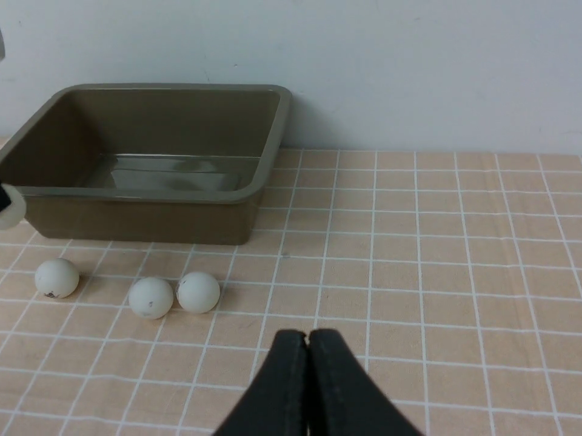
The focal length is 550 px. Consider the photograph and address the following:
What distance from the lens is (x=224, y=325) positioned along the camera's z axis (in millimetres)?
510

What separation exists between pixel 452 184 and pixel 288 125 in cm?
22.1

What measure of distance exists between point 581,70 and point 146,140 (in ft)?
1.712

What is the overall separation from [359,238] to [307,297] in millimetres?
97

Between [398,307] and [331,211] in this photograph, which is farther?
[331,211]

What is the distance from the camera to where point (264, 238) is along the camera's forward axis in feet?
1.958

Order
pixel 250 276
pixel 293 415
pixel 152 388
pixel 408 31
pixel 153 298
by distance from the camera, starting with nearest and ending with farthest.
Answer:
pixel 293 415 < pixel 152 388 < pixel 153 298 < pixel 250 276 < pixel 408 31

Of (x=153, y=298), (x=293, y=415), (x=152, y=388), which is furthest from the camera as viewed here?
(x=153, y=298)

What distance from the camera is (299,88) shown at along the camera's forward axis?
0.675m

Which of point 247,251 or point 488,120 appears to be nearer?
point 247,251

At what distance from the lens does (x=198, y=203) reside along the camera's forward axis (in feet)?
1.702

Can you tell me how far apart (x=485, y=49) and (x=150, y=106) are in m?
0.402

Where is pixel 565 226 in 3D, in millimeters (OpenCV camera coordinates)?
(280, 8, 565)

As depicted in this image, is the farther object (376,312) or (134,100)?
(134,100)

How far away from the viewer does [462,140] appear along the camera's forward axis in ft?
2.229

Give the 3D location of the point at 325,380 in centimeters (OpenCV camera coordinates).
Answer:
(0.6, 2.7, 9.2)

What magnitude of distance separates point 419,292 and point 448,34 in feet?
0.933

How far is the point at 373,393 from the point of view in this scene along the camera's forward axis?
0.087 m

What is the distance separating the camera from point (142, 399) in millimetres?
457

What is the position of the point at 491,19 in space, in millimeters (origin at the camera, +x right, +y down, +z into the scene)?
(208, -207, 579)

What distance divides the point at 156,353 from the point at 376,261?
229mm

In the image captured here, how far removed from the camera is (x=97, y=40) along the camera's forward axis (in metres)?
0.682

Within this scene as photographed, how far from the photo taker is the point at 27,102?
2.518ft
